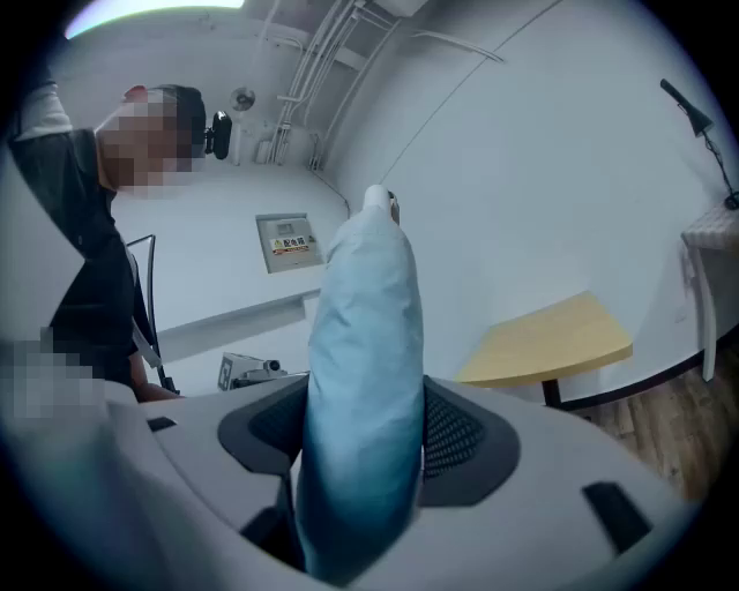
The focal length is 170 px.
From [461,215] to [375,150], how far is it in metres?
0.959

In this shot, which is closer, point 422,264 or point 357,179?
point 422,264

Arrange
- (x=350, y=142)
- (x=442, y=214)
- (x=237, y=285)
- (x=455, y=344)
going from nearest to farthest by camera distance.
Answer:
1. (x=237, y=285)
2. (x=442, y=214)
3. (x=455, y=344)
4. (x=350, y=142)

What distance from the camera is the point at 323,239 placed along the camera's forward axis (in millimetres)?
1413

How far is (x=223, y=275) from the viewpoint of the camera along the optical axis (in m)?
0.903

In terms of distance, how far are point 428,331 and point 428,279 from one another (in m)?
0.419

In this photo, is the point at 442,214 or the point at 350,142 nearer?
the point at 442,214

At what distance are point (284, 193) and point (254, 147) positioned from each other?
62.8cm

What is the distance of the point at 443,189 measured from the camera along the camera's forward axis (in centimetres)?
98.7

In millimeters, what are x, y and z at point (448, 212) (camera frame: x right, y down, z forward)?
(503, -507, 1012)

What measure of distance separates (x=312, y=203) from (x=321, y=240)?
0.441 m

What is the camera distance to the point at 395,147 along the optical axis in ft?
3.715

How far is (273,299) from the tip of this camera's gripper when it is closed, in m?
1.092

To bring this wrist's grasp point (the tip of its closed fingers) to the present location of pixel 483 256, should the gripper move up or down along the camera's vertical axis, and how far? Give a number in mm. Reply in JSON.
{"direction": "up", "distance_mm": 261}

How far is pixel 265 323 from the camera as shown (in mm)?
1055

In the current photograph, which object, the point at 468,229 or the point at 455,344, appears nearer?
the point at 468,229

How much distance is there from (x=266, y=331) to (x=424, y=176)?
4.946 ft

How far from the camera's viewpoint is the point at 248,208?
115.4 cm

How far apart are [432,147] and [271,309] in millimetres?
1566

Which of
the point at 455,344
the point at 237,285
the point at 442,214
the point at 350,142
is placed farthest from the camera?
the point at 350,142

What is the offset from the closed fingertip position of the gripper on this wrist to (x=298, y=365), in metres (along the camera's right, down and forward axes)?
(-0.472, 0.438, 0.958)

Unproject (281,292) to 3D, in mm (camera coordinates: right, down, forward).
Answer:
(-578, 6, 1058)

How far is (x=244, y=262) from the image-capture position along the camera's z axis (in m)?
1.004

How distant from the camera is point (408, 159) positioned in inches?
43.29

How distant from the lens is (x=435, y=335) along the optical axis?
1.289 metres

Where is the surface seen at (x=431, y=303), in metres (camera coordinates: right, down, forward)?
(0.456, 0.084, 1.263)

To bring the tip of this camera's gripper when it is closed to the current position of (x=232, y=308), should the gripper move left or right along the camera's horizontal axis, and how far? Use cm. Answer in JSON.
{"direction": "left", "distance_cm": 80.0}
